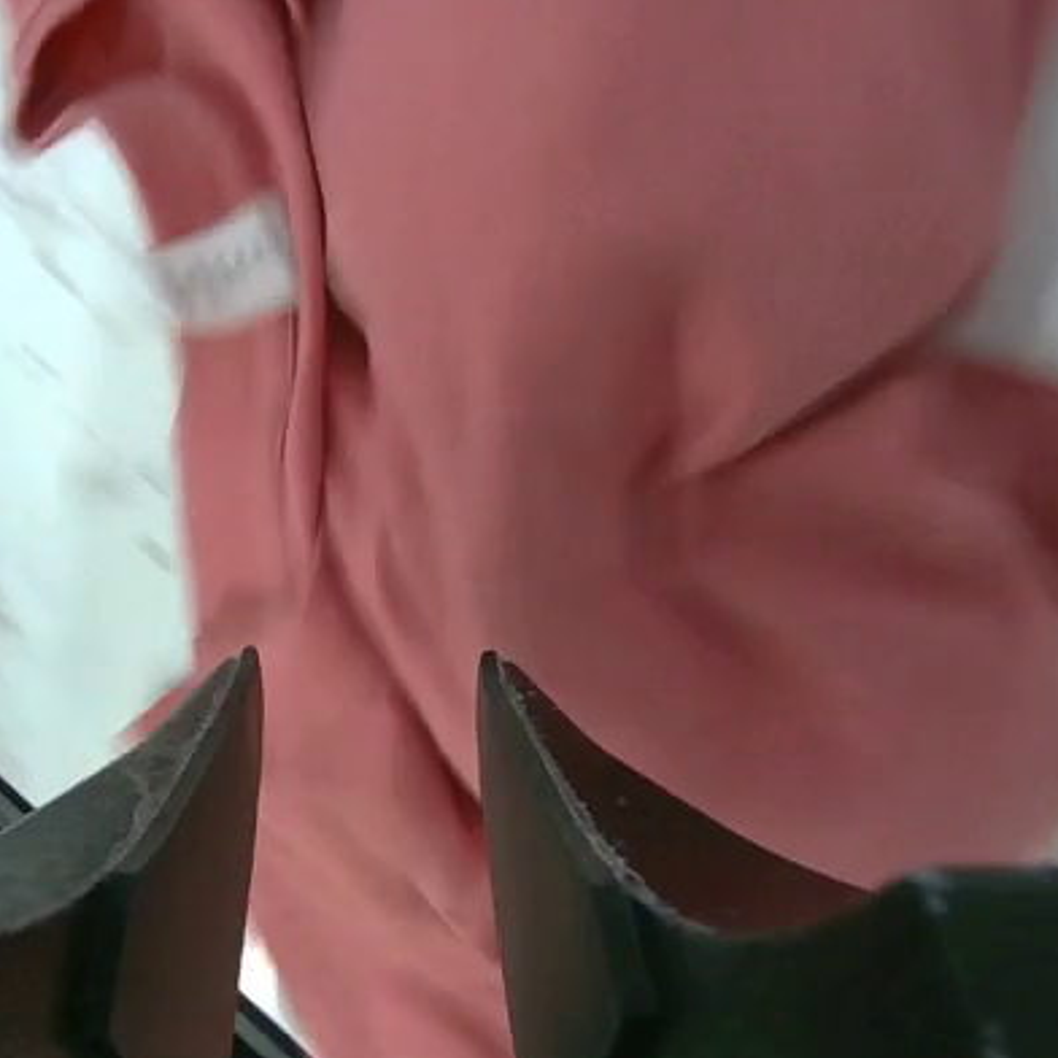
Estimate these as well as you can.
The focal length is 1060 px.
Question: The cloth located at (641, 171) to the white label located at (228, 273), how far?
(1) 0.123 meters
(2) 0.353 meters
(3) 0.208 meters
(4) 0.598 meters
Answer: 1

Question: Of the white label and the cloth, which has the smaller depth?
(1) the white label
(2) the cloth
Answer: 2

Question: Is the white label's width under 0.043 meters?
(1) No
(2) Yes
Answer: 2

